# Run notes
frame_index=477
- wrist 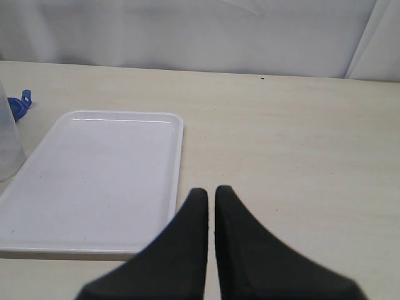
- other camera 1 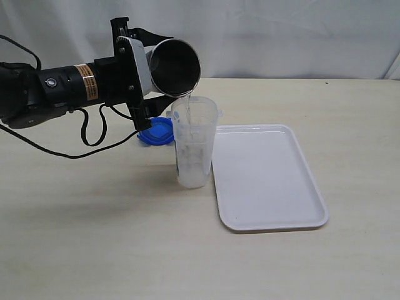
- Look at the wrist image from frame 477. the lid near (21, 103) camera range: 21.3 inches
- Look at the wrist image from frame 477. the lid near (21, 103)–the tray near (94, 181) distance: 9.9 inches
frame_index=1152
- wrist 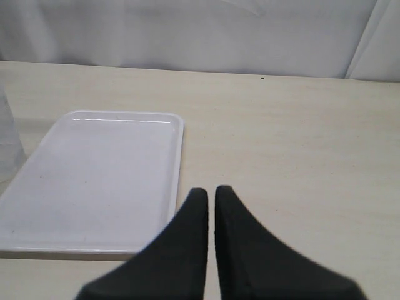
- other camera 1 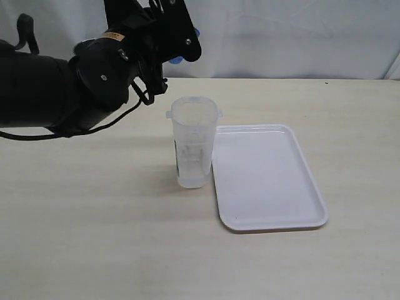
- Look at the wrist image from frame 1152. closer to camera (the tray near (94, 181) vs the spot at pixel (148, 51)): the tray near (94, 181)
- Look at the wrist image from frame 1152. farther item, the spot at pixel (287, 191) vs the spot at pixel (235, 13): the spot at pixel (235, 13)
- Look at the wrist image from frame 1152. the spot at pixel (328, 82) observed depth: 26.1 inches
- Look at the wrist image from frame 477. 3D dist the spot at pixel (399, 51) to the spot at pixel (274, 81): 9.7 inches
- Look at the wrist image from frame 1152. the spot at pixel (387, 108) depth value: 22.7 inches
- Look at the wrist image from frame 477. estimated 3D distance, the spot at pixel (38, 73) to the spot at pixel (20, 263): 19.1 inches
